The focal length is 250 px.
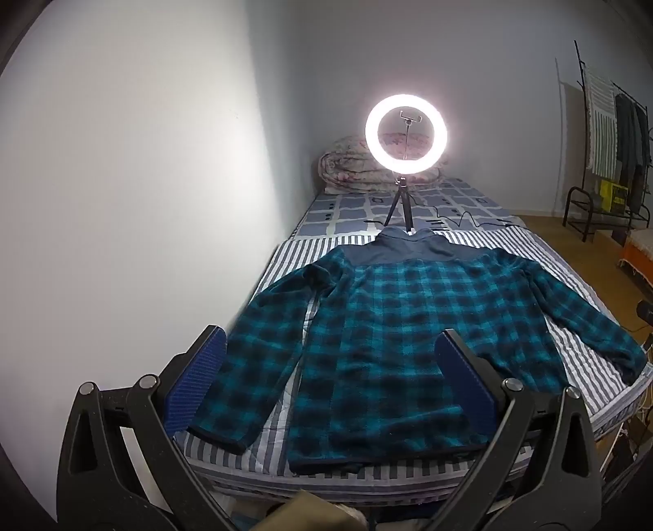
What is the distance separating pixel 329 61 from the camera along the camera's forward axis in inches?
57.37

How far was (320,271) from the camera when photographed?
627mm

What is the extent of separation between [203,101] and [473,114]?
79.02 inches

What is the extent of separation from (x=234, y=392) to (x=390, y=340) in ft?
1.001

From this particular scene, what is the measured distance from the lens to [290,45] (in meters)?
1.031

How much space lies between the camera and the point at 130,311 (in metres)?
0.284

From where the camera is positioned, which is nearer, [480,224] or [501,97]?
[480,224]

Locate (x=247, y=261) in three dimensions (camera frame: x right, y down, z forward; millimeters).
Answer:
(-219, 4, 672)

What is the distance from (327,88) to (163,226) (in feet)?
5.675

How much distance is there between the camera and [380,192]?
1.439 metres

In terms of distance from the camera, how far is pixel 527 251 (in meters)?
0.657

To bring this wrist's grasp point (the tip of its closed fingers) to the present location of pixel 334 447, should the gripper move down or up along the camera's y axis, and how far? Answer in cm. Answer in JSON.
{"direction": "down", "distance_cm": 22.8}

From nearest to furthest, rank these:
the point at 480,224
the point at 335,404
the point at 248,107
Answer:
1. the point at 335,404
2. the point at 248,107
3. the point at 480,224

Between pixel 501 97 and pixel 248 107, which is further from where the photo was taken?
pixel 501 97

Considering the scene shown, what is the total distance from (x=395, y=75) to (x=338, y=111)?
541 millimetres

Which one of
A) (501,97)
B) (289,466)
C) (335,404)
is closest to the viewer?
(289,466)

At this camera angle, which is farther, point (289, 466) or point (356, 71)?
point (356, 71)

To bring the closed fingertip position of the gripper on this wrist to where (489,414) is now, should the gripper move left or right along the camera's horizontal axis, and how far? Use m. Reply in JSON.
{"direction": "right", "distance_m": 0.053}

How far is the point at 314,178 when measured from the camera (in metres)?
1.512

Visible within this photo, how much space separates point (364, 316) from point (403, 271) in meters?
0.211

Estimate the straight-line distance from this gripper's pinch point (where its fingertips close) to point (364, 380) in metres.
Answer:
0.301

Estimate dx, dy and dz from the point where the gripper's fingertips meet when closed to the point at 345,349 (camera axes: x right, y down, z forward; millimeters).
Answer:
(35, 130, 311)

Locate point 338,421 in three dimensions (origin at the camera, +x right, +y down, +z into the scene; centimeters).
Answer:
(1.7, 24.1, 32.0)

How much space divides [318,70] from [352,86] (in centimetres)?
28.3

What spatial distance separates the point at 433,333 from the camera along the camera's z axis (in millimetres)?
447

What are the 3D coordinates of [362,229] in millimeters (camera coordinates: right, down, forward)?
(142, -120, 982)

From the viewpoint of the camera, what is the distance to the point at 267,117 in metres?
0.804
